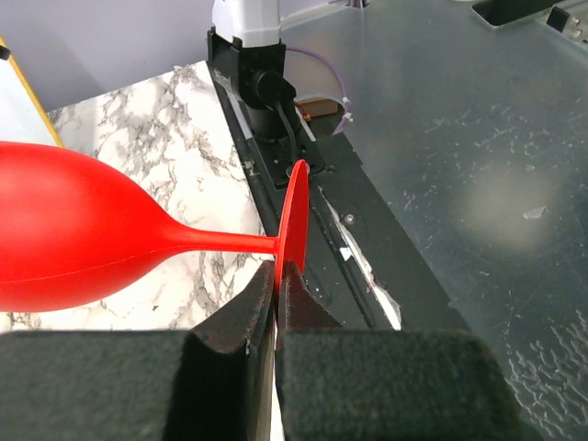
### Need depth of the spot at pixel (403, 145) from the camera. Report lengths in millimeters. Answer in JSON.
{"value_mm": 468}

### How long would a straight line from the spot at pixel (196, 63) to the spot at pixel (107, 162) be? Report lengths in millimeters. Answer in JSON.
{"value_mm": 254}

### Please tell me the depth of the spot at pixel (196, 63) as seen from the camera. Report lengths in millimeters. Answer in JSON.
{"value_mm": 656}

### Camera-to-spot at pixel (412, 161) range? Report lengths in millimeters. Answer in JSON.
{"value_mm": 451}

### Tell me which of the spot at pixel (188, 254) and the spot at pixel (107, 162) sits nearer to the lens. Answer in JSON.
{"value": "spot at pixel (188, 254)"}

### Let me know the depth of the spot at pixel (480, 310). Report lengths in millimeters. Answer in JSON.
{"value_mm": 338}

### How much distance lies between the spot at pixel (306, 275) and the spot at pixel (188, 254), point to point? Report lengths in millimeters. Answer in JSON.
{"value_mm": 143}

